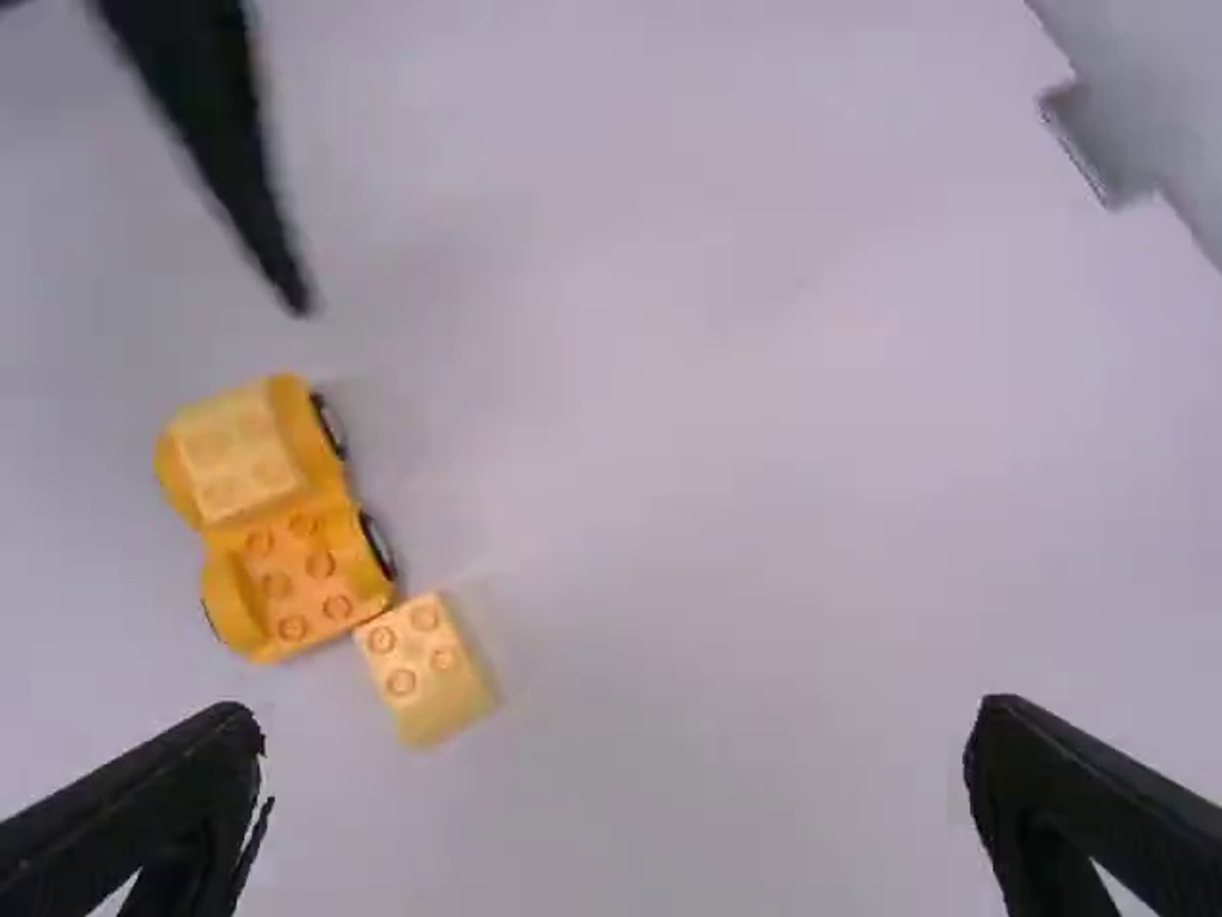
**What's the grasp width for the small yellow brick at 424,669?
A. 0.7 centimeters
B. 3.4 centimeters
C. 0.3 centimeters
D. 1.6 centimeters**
B

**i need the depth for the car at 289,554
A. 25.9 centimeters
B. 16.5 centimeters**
A

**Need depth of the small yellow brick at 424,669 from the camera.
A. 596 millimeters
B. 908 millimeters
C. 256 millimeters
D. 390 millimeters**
C

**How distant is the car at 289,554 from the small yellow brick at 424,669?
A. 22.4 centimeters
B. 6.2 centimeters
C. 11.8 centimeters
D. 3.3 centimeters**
B

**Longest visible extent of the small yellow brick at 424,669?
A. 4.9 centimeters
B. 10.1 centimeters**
A

